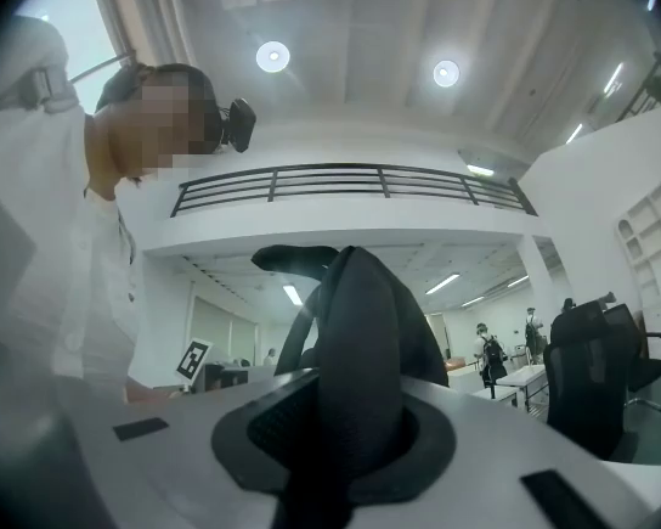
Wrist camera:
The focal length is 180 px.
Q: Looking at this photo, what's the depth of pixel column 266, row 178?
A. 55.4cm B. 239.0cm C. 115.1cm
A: B
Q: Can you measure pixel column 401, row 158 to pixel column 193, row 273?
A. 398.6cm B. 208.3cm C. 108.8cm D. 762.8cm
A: A
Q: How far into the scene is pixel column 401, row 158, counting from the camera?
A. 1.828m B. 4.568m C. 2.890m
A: C
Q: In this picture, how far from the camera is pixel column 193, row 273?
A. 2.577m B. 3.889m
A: A
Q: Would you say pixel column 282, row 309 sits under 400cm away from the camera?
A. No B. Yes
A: A
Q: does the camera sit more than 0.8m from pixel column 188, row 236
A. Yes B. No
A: A
